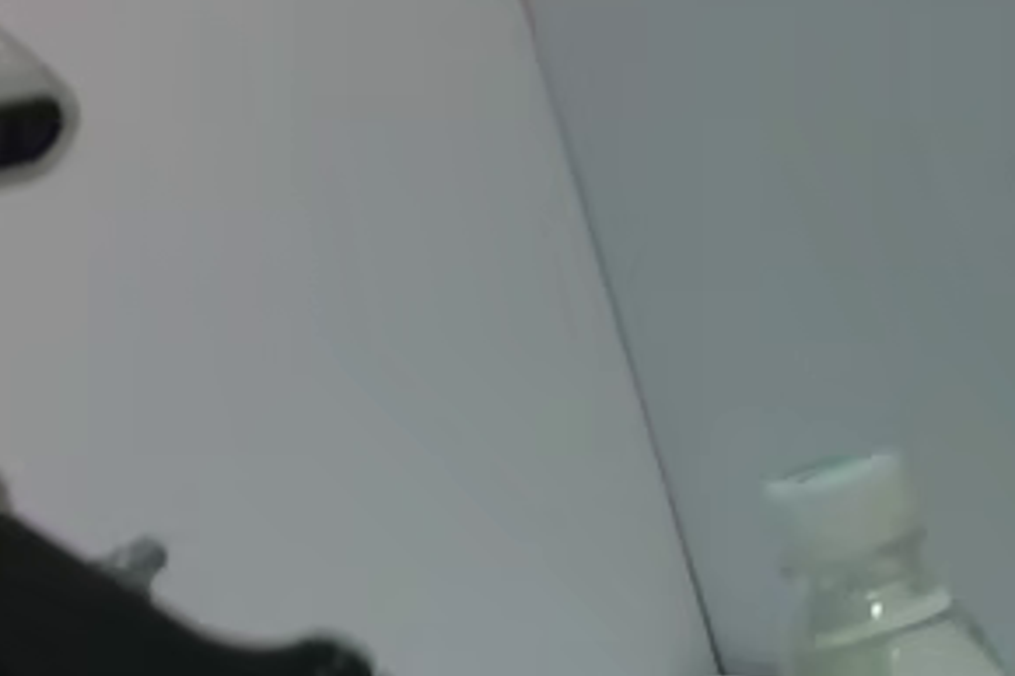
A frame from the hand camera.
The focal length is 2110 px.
Where would you grab the cap at (x=841, y=509), its right or left side, to pull it in toward the middle of the image?
A) right
B) left
B
If one sentence says the cap at (x=841, y=509) is not left of centre and another says the cap at (x=841, y=509) is not right of centre, which sentence is wrong, the second or the first?
A) the first
B) the second
B
